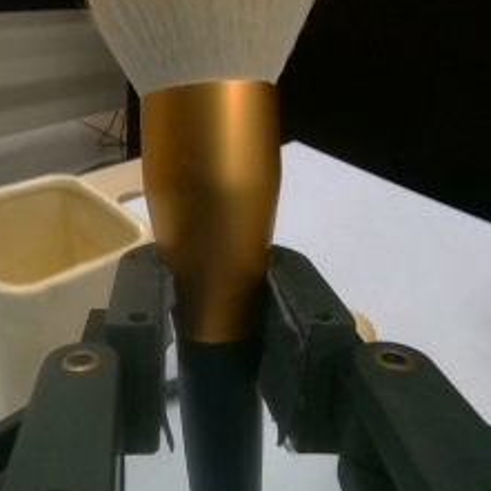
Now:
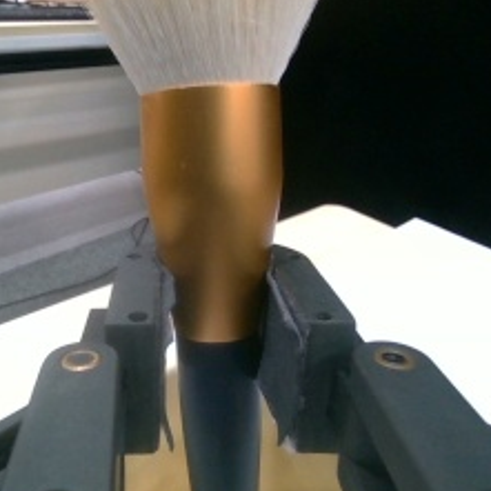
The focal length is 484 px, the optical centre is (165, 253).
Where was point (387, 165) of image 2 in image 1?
[304, 109]
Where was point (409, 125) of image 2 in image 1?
[322, 71]
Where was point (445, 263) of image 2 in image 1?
[306, 173]
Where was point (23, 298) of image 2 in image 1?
out of view
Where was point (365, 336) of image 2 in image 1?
hidden
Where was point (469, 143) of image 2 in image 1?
[370, 86]
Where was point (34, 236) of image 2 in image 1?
out of view
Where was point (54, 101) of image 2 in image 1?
out of view
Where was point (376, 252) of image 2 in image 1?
hidden
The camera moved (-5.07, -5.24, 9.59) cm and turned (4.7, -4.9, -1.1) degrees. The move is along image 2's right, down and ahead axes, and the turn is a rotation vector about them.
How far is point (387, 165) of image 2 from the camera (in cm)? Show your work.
In image 1: (304, 109)
Lens distortion: small
Corrected for the turn = (304, 109) rotated by (-4.7, 4.9, 1.1) degrees = (349, 151)
Shift in x = 349 − 387 = -38 px
Pixels from centre = 349 − 165 = 184 px
Depth = (focal length × move right − pixels from centre × move ahead) ÷ shift = (484 × (-5.07) − 184 × 9.59) ÷ (-38) = (-2453.88 − 1764.56) ÷ (-38) = -4218.44 ÷ (-38) = 111.0 cm
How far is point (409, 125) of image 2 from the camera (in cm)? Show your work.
In image 1: (322, 71)
Lens distortion: small
Corrected for the turn = (322, 71) rotated by (-4.7, 4.9, 1.1) degrees = (367, 113)
Shift in x = 367 − 409 = -42 px
Pixels from centre = 367 − 165 = 202 px
Depth = (focal length × move right − pixels from centre × move ahead) ÷ shift = (484 × (-5.07) − 202 × 9.59) ÷ (-42) = (-2453.88 − 1937.18) ÷ (-42) = -4391.06 ÷ (-42) = 104.5 cm
